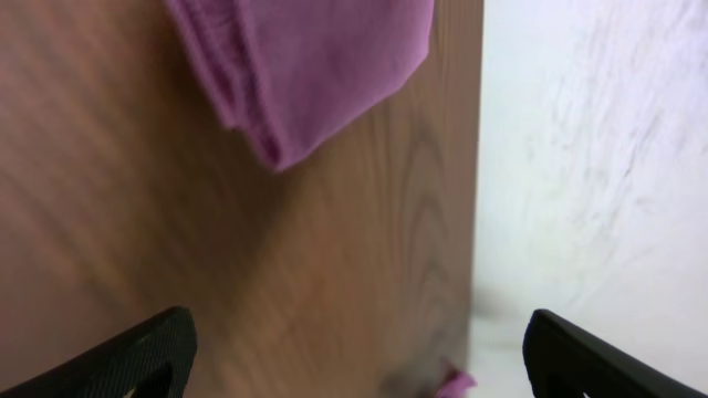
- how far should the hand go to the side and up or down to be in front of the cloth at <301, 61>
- left 24 mm, up 57 mm
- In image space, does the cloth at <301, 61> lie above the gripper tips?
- yes
